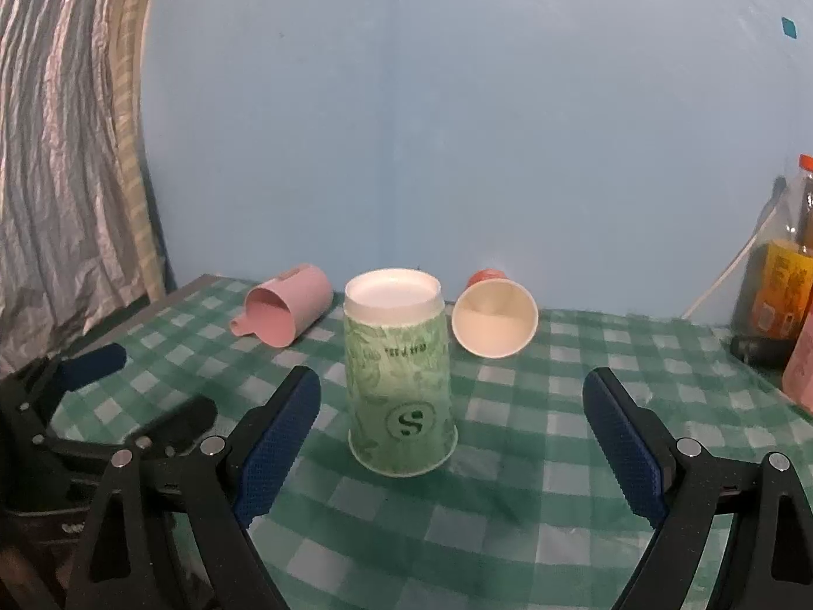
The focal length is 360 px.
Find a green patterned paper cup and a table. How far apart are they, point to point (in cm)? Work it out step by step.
Green patterned paper cup: pixel (401, 376), depth ~ 19.7 cm
Table: pixel (526, 481), depth ~ 21.9 cm
Offset in the image plane ~ 11.8 cm
Depth offset = 21.9 - 19.7 = 2.2 cm
Distance = sqrt(offset in the image plane**2 + depth offset**2) = sqrt(11.8**2 + 2.2**2) = 12.0 cm
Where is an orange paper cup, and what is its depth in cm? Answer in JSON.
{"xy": [494, 314], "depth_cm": 41.7}
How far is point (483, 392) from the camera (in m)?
0.314
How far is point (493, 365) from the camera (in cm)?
35.4
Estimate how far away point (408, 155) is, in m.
0.420
